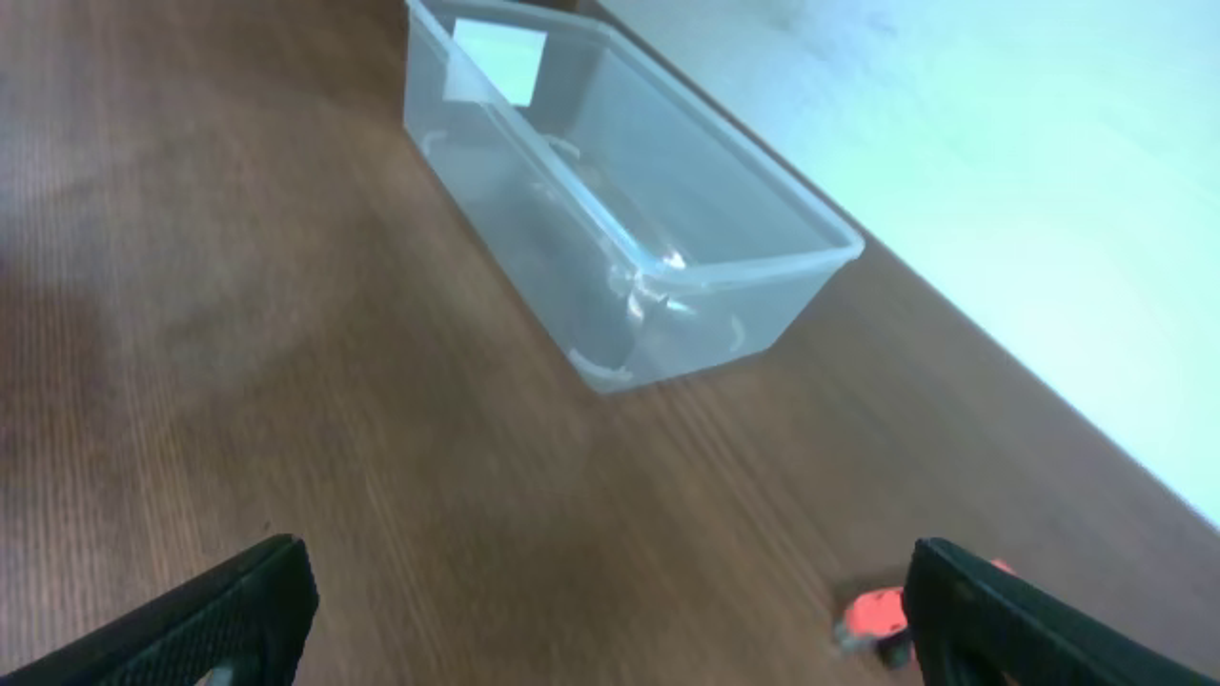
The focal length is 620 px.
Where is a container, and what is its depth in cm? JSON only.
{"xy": [616, 181], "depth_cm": 55.0}
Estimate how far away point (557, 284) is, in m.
0.349
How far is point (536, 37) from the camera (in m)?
0.501
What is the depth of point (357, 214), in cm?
39.2
